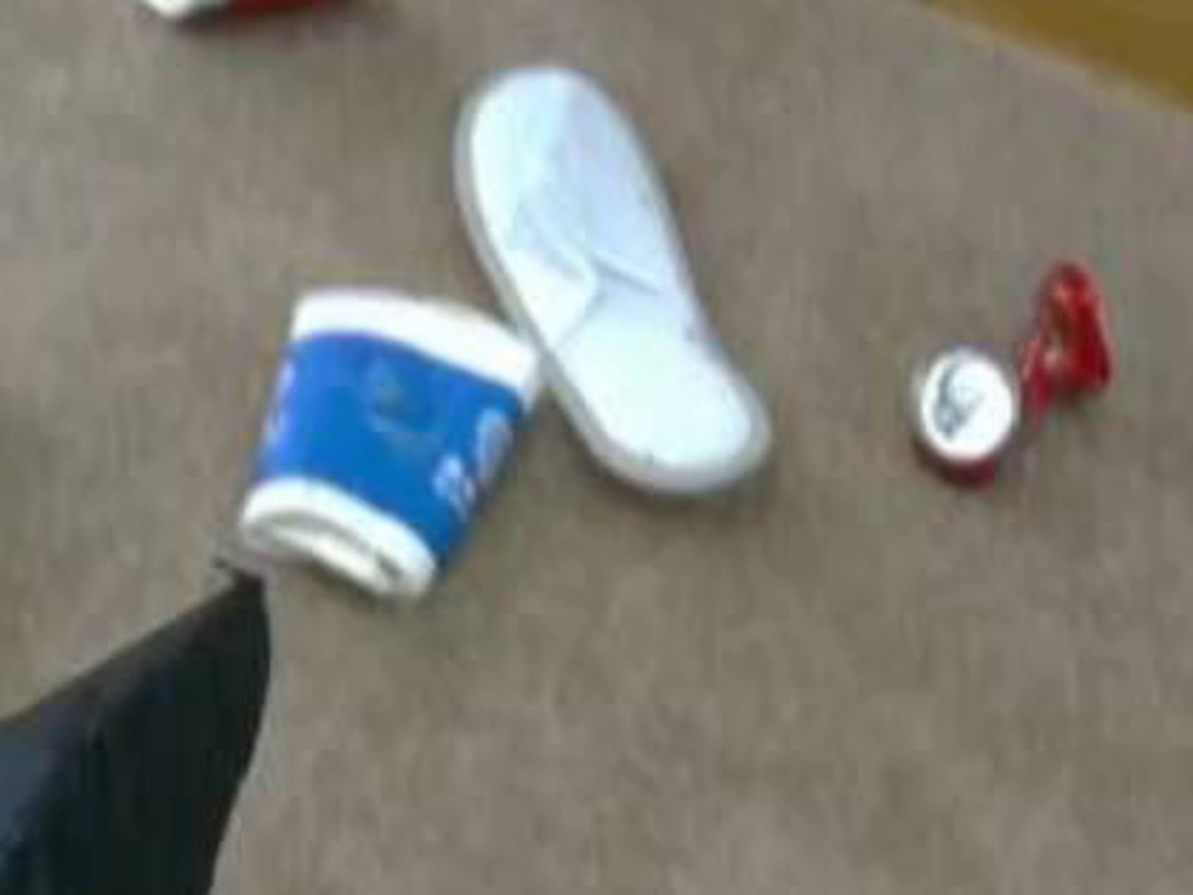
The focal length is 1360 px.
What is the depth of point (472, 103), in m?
0.73
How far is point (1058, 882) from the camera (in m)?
0.54
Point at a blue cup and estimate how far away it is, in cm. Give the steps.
Location: (404, 399)
Edge pixels: (342, 576), (433, 303)
Span in the image = sqrt((433 - 342)**2 + (576 - 303)**2) = 288 px
Actual span ~ 12.1 cm
Depth = focal length * actual span / span in the image = 1360 * 12.1 / 288 = 57.1 cm
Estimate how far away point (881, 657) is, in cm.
59.0
